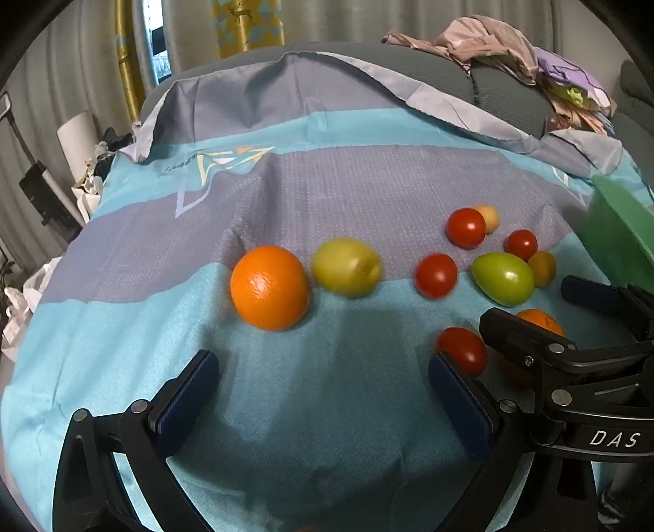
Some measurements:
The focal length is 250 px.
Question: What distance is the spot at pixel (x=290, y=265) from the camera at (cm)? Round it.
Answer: 12 centimeters, roughly.

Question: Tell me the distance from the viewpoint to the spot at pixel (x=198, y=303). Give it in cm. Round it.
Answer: Maybe 12 centimeters.

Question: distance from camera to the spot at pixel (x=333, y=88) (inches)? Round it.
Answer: The camera is 15 inches from the spot at pixel (x=333, y=88).

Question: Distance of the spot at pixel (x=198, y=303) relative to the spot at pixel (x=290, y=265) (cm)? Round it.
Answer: It's about 5 centimeters.

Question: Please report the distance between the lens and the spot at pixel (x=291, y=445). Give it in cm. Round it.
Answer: 8 centimeters from the camera.

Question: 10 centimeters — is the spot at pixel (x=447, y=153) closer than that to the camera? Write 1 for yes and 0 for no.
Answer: 0

